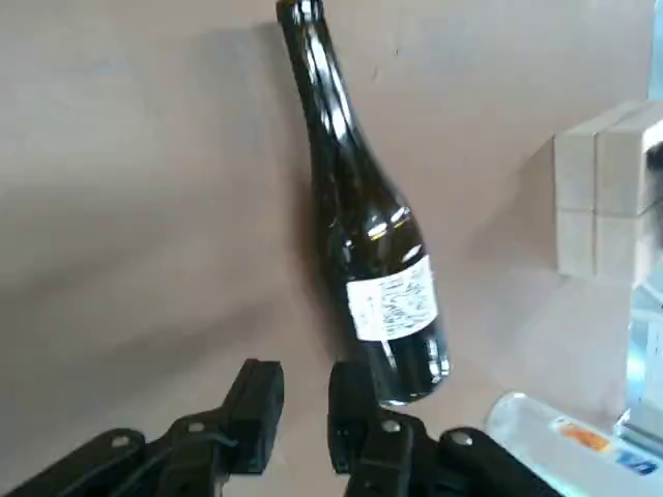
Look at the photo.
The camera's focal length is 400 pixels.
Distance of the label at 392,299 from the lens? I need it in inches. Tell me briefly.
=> The depth of the label at 392,299 is 10.8 inches.
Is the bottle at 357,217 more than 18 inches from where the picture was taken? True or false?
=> False.
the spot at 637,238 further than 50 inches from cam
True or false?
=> False.
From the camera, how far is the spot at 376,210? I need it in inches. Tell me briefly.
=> The spot at 376,210 lies at roughly 10.6 inches from the camera.
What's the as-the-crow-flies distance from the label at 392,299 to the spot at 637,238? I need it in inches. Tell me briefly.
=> The straight-line distance between the label at 392,299 and the spot at 637,238 is 15.3 inches.
